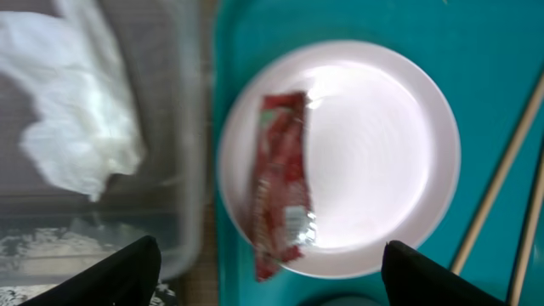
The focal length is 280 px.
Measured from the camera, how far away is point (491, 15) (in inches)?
8.58

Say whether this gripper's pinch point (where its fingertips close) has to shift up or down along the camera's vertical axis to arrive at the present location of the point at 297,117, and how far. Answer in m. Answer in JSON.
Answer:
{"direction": "up", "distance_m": 0.061}

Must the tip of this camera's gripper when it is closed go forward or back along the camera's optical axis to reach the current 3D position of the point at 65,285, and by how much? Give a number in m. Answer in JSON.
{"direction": "back", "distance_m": 0.035}

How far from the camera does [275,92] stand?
205 millimetres

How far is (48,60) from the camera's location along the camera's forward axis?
19.2 centimetres

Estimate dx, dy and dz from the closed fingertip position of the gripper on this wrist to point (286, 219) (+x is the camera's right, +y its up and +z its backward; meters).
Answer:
(0.011, -0.018, -0.122)

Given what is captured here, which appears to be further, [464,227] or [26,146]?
[464,227]

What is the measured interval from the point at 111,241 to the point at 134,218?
3.0 centimetres

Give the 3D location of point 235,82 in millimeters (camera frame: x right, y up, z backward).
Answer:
(-30, 56, -217)

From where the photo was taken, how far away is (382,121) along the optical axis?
22.2cm

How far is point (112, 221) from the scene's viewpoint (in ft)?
0.762

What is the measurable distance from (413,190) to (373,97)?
87 millimetres

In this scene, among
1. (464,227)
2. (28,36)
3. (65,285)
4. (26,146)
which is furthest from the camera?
(464,227)

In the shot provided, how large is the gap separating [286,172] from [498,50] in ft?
0.661

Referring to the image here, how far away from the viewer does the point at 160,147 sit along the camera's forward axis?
222mm

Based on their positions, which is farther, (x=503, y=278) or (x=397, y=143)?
(x=503, y=278)

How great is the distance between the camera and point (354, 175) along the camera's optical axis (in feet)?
0.760

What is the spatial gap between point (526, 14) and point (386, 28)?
11.4cm

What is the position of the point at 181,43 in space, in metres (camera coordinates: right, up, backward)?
(-0.069, 0.083, -0.207)

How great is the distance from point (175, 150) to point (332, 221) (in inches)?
5.72

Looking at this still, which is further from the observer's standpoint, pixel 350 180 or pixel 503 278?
pixel 503 278

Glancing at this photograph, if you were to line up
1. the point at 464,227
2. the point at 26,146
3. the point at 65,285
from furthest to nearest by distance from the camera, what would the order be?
the point at 464,227 > the point at 26,146 > the point at 65,285

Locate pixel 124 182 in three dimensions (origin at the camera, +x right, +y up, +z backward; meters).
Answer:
(-0.123, -0.023, -0.227)

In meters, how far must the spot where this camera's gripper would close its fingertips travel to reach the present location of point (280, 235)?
0.124

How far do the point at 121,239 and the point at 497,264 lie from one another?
0.346 metres

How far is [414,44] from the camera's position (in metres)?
0.219

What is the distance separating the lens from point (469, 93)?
0.751ft
